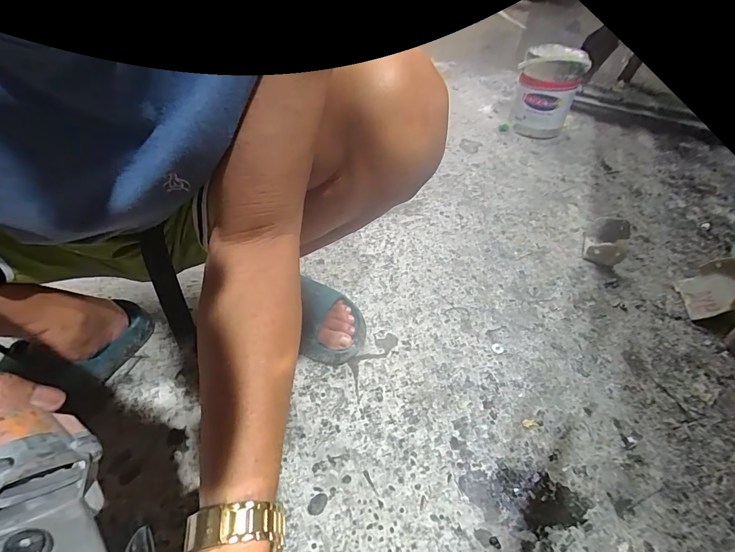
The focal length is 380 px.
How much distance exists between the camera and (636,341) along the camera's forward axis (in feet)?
2.265

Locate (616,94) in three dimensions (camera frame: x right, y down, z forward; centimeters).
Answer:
(101.2, -73.6, 155.9)

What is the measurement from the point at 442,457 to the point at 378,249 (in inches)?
16.20

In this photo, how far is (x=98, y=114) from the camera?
229 mm

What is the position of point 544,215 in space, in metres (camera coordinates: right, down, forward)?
(0.449, -0.155, 0.974)

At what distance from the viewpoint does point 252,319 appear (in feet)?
0.877

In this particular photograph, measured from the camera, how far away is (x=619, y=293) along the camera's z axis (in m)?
0.791

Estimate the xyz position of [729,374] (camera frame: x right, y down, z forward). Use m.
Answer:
(0.599, 0.163, 0.634)

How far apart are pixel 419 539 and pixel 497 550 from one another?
8.6 cm

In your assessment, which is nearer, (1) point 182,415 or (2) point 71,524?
(2) point 71,524

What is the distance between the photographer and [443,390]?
0.562 meters

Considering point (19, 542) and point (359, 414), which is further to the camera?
point (359, 414)

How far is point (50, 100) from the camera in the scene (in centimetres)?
20.8

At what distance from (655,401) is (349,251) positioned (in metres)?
0.562

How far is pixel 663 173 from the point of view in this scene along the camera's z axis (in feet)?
4.471

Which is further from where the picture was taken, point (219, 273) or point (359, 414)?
point (359, 414)

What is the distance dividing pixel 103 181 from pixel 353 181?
0.581 feet

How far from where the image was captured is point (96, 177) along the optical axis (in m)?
0.257

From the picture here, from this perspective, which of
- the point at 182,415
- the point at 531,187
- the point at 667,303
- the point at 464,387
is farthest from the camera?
the point at 531,187

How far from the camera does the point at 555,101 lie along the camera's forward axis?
1234mm

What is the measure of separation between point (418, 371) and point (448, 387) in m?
0.049

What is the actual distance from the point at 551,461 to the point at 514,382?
116 mm

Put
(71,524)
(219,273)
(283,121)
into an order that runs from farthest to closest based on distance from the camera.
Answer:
(219,273) > (283,121) > (71,524)
